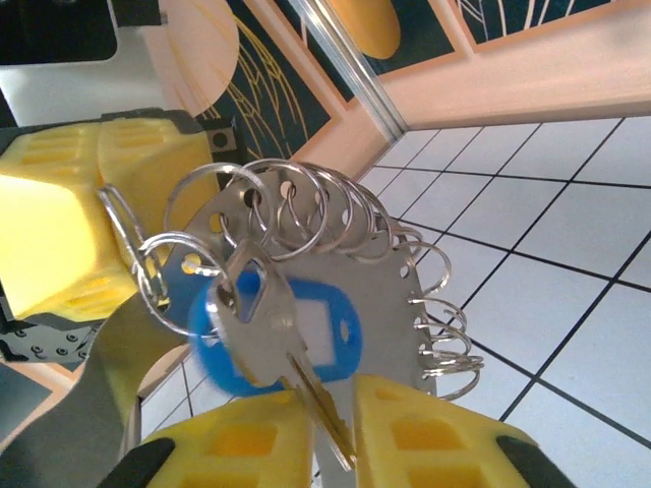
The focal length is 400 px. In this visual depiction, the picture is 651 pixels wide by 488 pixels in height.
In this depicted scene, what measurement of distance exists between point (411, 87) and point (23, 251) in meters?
0.72

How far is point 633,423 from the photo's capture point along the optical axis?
0.793 ft

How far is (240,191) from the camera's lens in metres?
0.10

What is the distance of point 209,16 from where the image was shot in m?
0.66

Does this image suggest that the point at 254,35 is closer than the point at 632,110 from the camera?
No

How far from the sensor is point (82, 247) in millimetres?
72

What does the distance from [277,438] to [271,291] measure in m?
0.03

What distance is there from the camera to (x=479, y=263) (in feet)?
1.36

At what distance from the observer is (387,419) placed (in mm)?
69

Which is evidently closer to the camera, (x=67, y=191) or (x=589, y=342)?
(x=67, y=191)

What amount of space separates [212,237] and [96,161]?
2.8 cm

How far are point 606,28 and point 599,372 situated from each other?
13.64 inches

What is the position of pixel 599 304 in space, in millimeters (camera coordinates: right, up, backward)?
(210, -43, -304)

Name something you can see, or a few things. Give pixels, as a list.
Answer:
- key (259, 316)
- blue plastic tag (341, 337)
- keyring (402, 295)

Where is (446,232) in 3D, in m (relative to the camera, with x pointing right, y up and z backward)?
(0.147, 0.019, -0.488)

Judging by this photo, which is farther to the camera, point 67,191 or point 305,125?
point 305,125

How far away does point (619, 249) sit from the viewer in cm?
32.5

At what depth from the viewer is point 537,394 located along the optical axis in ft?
0.94
